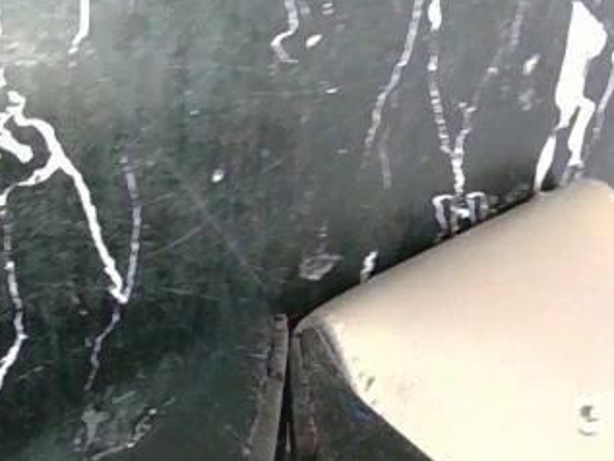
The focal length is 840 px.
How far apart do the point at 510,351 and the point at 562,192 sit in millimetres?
56

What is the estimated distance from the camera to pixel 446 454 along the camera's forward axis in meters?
0.166

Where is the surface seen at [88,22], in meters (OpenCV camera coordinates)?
(-0.031, -0.029, 0.118)

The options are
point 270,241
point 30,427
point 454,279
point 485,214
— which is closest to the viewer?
point 30,427

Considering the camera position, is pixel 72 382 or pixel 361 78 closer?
pixel 72 382

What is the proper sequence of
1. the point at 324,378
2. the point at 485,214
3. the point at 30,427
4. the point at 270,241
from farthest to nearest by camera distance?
the point at 485,214, the point at 270,241, the point at 30,427, the point at 324,378

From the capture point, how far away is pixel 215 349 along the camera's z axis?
0.162 metres

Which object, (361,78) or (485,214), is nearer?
(361,78)

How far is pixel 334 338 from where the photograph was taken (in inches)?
6.41

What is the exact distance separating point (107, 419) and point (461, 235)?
0.094 m

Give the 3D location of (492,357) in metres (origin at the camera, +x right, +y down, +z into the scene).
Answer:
(0.039, 0.027, 0.176)

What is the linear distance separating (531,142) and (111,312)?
0.122 m

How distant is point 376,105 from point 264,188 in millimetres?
31

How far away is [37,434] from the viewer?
0.140 m

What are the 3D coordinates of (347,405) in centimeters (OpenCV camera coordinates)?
(0.5, 2.1, 10.3)

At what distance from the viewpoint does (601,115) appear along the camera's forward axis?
23.5cm

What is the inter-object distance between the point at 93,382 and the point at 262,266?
0.039 metres

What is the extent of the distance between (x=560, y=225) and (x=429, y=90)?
0.052m

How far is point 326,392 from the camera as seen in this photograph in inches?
4.25

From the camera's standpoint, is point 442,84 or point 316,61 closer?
point 316,61

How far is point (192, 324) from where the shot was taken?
15.5 centimetres

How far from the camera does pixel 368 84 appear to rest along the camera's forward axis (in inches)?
6.45

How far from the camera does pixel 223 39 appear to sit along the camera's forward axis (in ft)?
0.446
